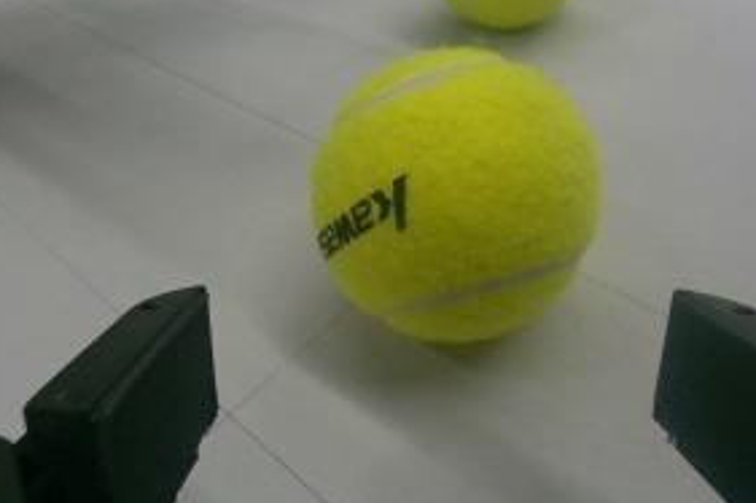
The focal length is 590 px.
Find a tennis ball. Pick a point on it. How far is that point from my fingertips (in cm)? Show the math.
Where the fingertips would meet: at (427, 326), depth: about 11.2 cm
Tennis ball: at (456, 176), depth: about 10.8 cm
Forward = object depth - fingertip depth = 10.8 - 11.2 = -0.4 cm
Right of the fingertips: about 0.5 cm
Down from the fingertips: about -2.8 cm
Total distance = sqrt(forward^2 + right^2 + down^2) = sqrt((-0.4)^2 + 0.5^2 + (-2.8)^2) = 2.9 cm
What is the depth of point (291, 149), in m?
0.214
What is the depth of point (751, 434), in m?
0.069
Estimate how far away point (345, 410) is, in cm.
14.3
